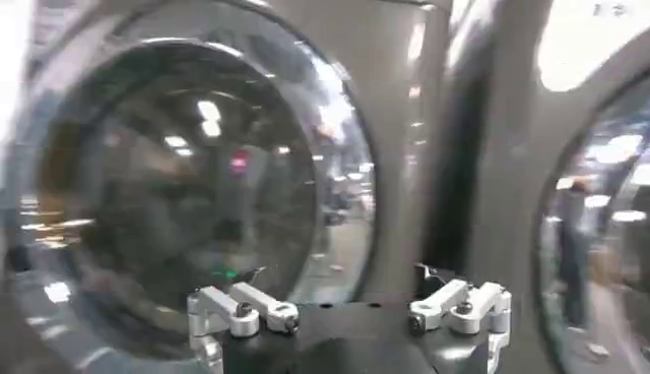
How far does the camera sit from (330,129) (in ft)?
1.450

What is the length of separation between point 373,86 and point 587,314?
38.2 cm

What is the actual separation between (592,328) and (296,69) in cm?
47.8

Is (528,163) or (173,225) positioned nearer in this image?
(528,163)

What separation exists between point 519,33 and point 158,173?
22.38 inches

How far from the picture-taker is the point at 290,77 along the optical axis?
1.464 feet

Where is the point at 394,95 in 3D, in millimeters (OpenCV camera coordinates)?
(89, -133, 455)

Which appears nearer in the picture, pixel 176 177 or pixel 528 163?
pixel 528 163

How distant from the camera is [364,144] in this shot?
44.4cm

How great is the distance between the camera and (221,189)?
556 mm

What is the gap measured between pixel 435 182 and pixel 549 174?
13.9cm

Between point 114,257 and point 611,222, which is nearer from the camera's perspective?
point 611,222

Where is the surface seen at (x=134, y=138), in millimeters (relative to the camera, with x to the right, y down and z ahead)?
(-318, -90, 547)

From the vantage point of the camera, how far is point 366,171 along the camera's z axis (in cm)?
44.3

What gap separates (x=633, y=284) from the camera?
1.267 ft

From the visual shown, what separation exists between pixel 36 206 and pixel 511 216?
703 millimetres

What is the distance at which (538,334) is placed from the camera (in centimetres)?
40.4

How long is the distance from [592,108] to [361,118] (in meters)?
0.279

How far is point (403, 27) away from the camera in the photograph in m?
0.453

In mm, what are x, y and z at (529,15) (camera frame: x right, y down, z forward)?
(250, -221, 414)

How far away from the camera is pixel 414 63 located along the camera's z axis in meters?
0.452
